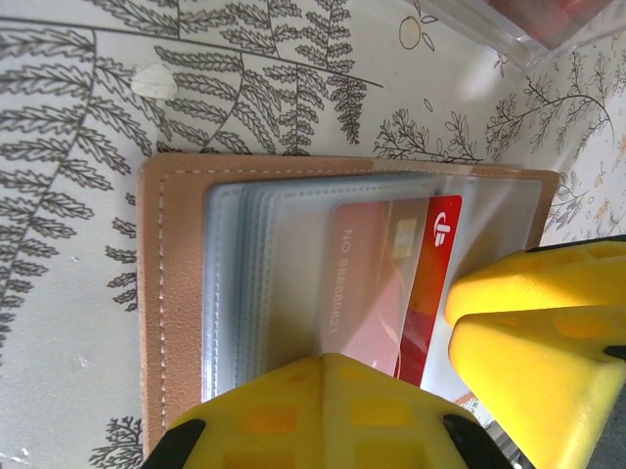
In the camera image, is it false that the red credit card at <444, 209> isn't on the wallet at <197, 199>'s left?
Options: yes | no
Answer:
no
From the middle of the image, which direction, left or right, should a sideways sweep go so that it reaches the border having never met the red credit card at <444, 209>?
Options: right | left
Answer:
left
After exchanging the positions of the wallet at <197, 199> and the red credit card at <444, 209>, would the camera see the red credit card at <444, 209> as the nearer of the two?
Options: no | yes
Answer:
yes
